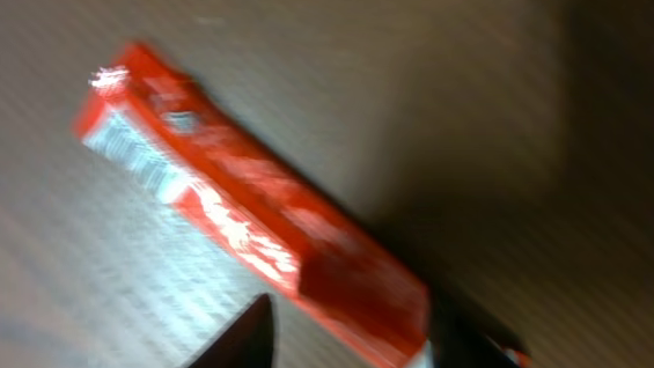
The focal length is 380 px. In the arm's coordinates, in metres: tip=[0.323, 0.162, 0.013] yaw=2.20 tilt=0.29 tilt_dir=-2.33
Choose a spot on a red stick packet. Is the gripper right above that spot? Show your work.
Red stick packet: pixel (151, 123)
Where the gripper would land: (346, 300)
Error right in the image: about -0.056 m
Error up in the image: about 0.051 m
Image right, in the arm's axes = (cos(yaw), sin(yaw)) = (cos(2.20), sin(2.20)) = (-0.589, 0.808)
Image up, in the arm's axes = (-sin(yaw), cos(yaw)) = (-0.808, -0.589)
Move = error right * image right + error up * image up = -0.056 * (-0.589, 0.808) + 0.051 * (-0.808, -0.589) = (-0.008, -0.075) m
New position = tip + move = (0.323, 0.162) + (-0.008, -0.075) = (0.315, 0.087) m
Distance to move = sqrt((-0.008)^2 + (-0.075)^2) = 0.075 m
Lined up (within 0.02 m)? 0.075 >= 0.02, so no
